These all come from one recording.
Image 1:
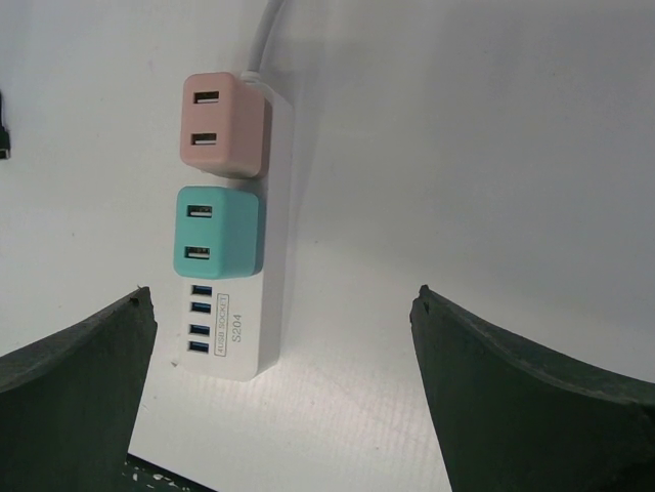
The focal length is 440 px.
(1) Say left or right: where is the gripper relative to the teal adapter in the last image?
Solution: Right
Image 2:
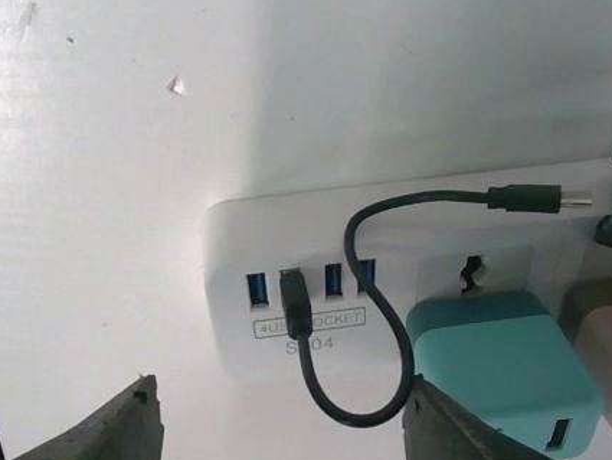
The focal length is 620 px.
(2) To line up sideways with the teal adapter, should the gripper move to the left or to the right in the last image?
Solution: Right
